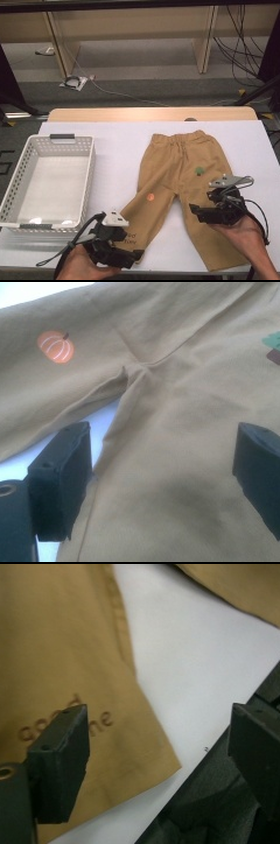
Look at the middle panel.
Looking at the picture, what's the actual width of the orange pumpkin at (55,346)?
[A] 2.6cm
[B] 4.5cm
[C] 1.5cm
[A]
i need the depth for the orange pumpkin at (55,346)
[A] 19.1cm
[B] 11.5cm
[A]
